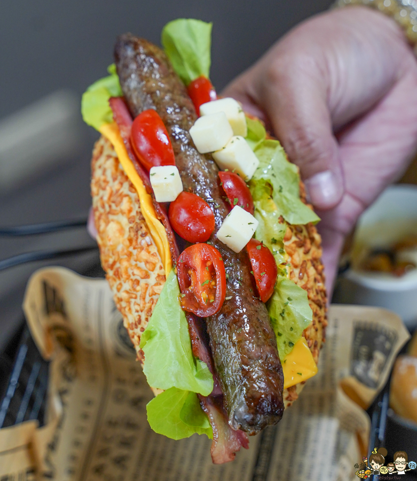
From the viewpoint of this photo, the curly lettuce near column 272, row 231 is 27.9 cm away.
The depth of the red cherry tomato near column 201, row 279 is 25.4 cm.
The curly lettuce near column 272, row 231 and the sandwich near column 203, row 243 are 3.3 cm apart.
Seen from the camera, the toasted bun near column 147, row 265 lies at a depth of 27.7 cm.
Relative to the camera, the melted cheddar cheese slice near column 142, row 194 sits at a depth of 27.6 cm.
The browned sausage link near column 201, row 178 sits 27.6 cm from the camera.
Comparing pixel column 138, row 242 and pixel column 273, row 369, the more distant object is pixel column 138, row 242.
